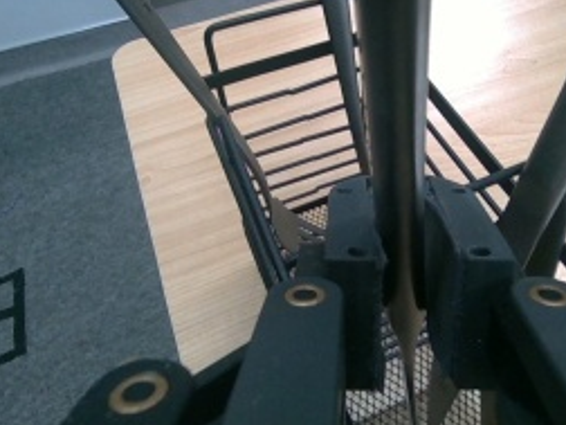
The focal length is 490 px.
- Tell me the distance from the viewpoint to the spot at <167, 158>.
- 0.355 meters
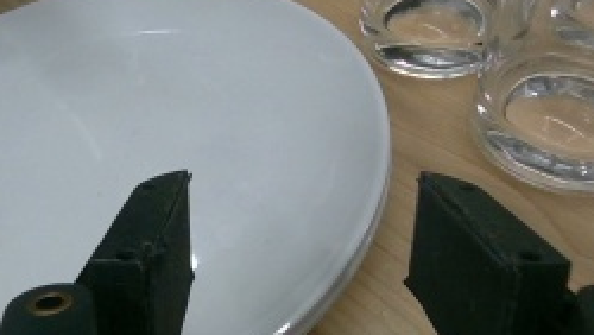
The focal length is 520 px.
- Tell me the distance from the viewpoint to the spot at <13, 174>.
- 0.187 meters
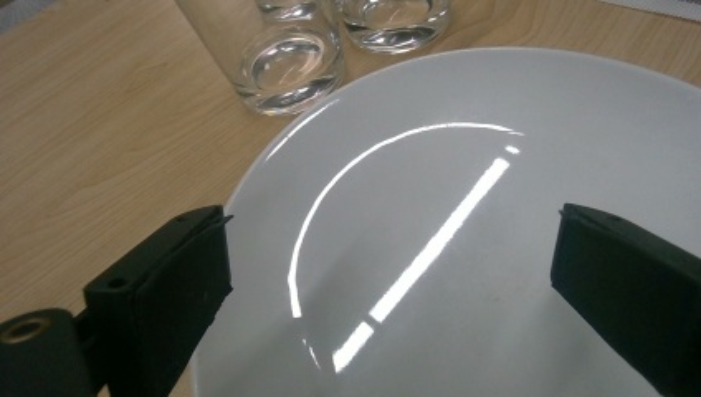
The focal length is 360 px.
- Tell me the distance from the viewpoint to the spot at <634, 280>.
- 0.069 meters
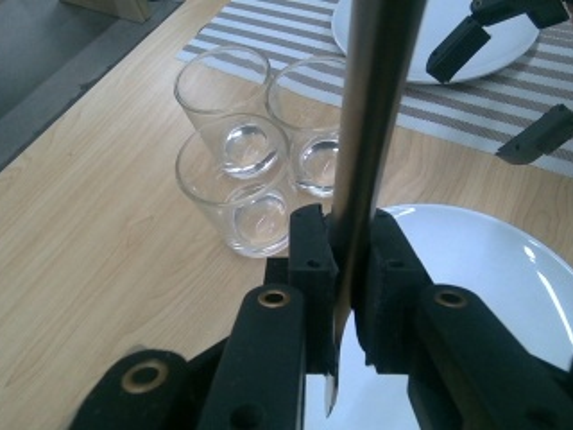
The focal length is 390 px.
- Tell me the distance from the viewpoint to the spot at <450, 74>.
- 0.266 meters
